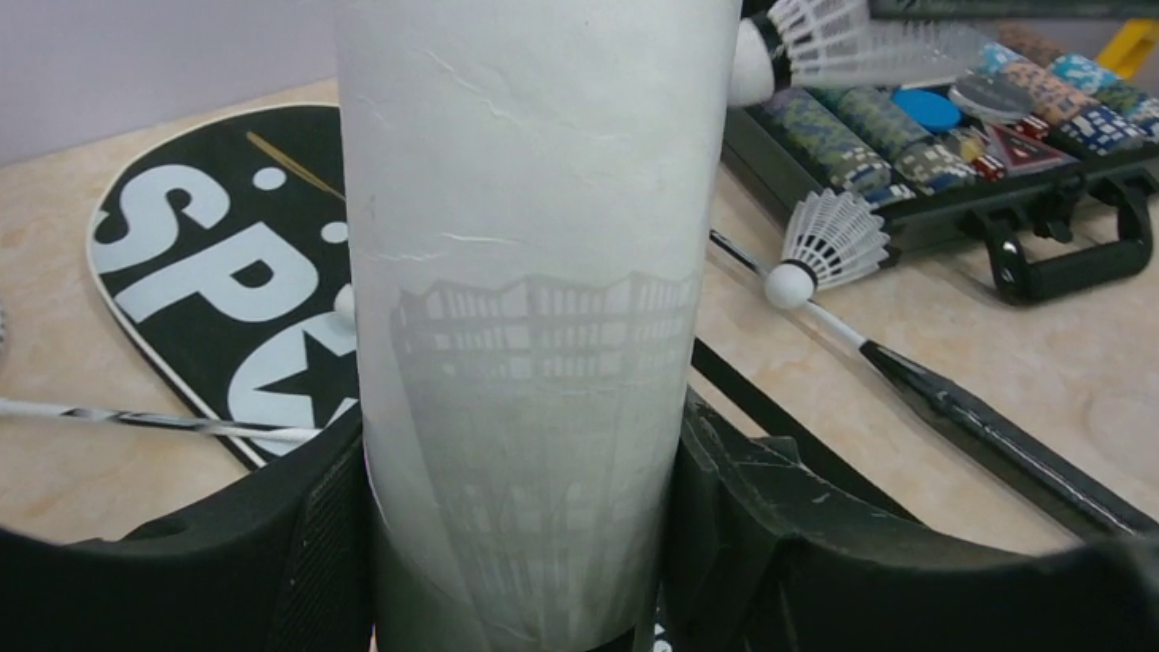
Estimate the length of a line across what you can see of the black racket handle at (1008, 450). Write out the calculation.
Actual size ~ 2.7 cm
Edge pixels: (993, 473), (1023, 430)
Size in pixels = sqrt((1023 - 993)**2 + (473 - 430)**2) = 52 px
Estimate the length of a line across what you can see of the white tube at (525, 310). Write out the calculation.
Actual size ~ 4.7 cm
Edge pixels: (356, 310), (695, 310)
Size in pixels = 695 - 356 = 339 px
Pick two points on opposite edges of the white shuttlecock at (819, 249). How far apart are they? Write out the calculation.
Actual size ~ 5.6 cm
Edge pixels: (800, 206), (836, 285)
Size in pixels = sqrt((836 - 800)**2 + (285 - 206)**2) = 87 px
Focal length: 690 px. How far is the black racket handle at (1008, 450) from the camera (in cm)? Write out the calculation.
Depth = focal length * actual size / size in pixels = 690 * 2.7 / 52 = 35.8 cm
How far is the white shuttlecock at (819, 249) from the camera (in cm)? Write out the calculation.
Depth = focal length * actual size / size in pixels = 690 * 5.6 / 87 = 44.4 cm
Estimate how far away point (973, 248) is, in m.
0.485
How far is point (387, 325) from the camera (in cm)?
9.2
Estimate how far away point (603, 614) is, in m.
0.102
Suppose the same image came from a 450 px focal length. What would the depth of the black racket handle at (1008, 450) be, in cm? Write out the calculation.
Depth = focal length * actual size / size in pixels = 450 * 2.7 / 52 = 23.4 cm
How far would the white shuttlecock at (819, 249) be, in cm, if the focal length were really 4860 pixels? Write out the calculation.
Depth = focal length * actual size / size in pixels = 4860 * 5.6 / 87 = 312.8 cm
